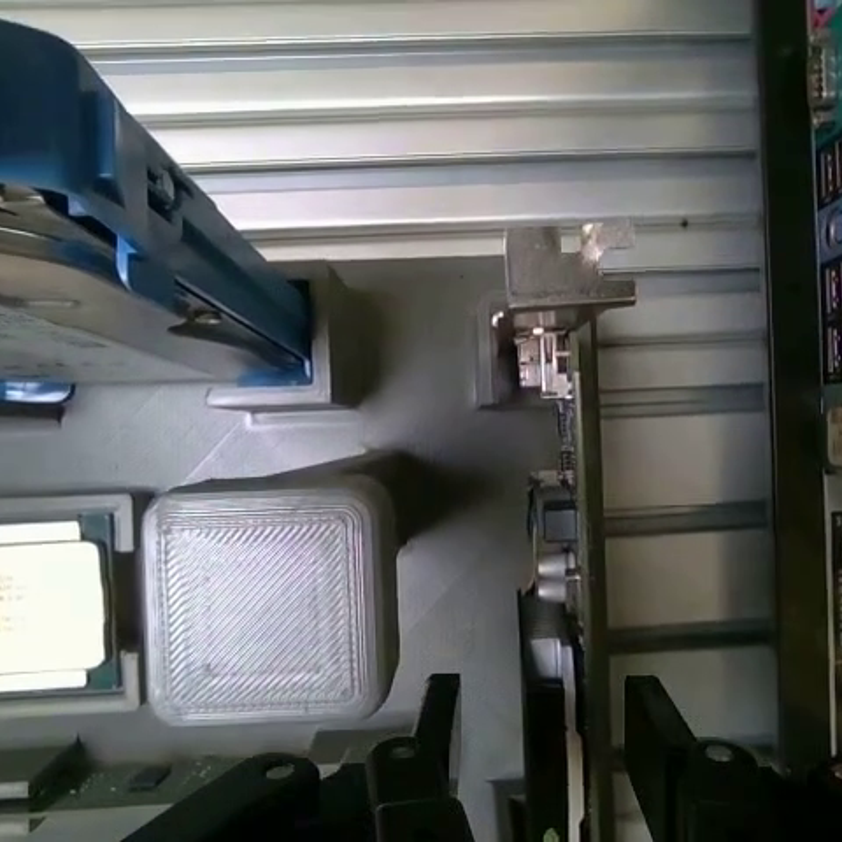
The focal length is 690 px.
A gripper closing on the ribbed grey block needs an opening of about 2.9 cm.
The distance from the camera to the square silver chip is 19.8 cm.
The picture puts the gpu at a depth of 14.9 cm.
